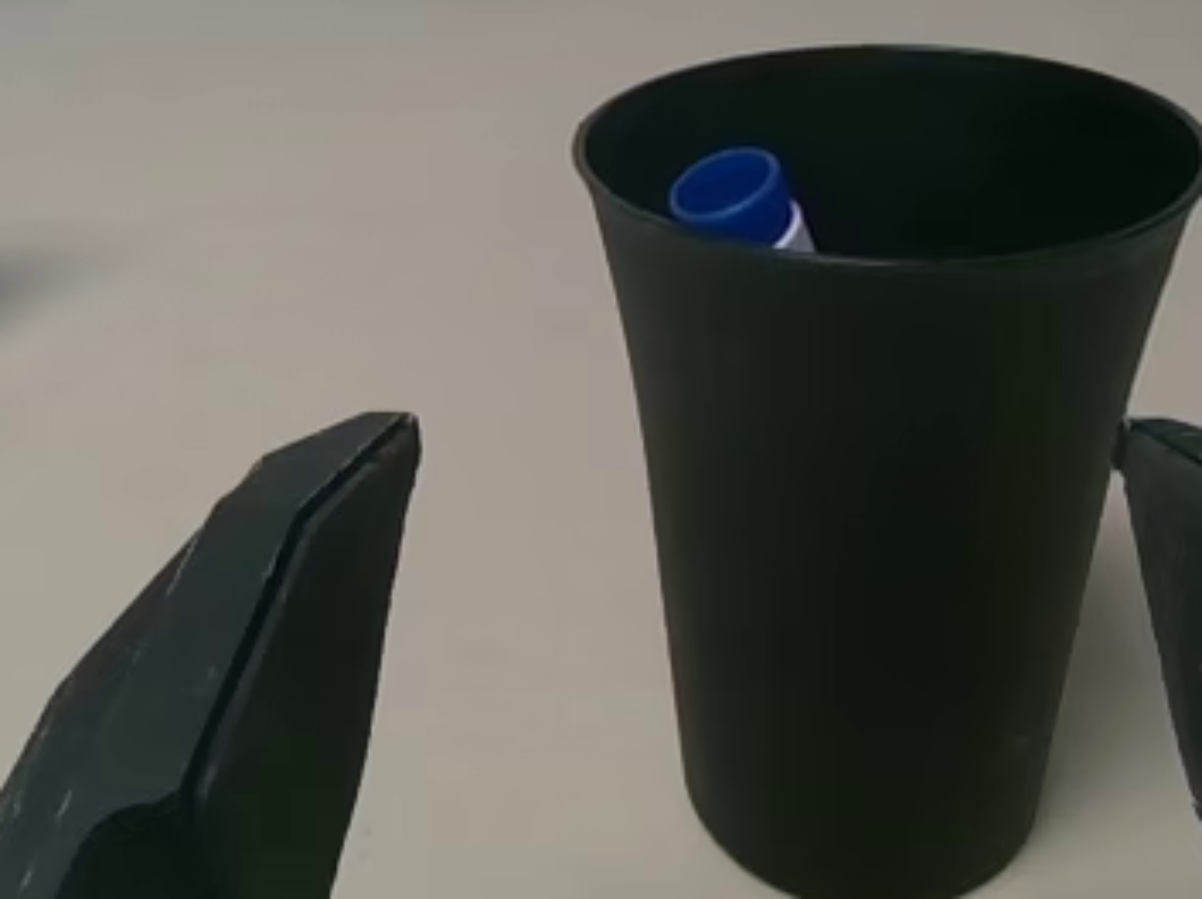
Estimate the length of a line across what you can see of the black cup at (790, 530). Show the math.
True size ≈ 13.2 cm
Edges: (709, 828), (923, 50)
Apparent size = √((923 - 709)² + (828 - 50)²) = 807 px
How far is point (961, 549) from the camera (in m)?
0.174
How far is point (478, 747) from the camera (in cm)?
24.4
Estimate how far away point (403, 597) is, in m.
0.283
